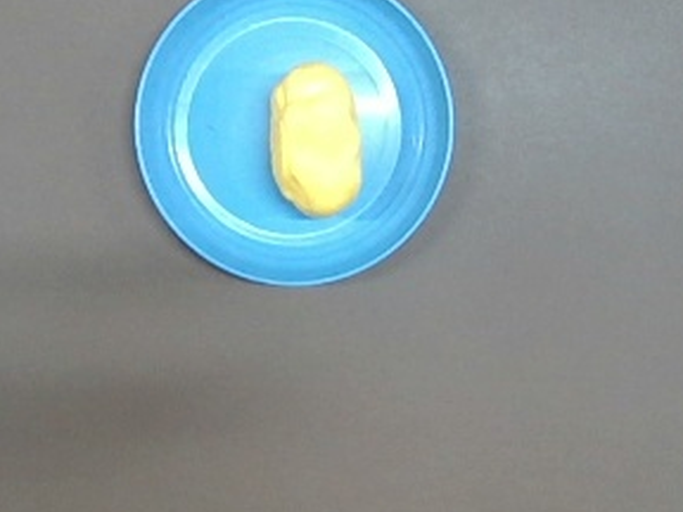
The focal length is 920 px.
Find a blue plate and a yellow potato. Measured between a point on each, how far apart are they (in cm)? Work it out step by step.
Blue plate: pixel (271, 20), depth ~ 57.3 cm
Yellow potato: pixel (314, 122), depth ~ 53.5 cm
Gap across the image ~ 7.4 cm
Depth gap = 57.3 - 53.5 = 3.8 cm
Total distance = sqrt(gap across the image**2 + depth gap**2) = sqrt(7.4**2 + 3.8**2) = 8.3 cm
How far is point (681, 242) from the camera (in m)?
0.599
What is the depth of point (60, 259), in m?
0.599
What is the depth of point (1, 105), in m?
0.587
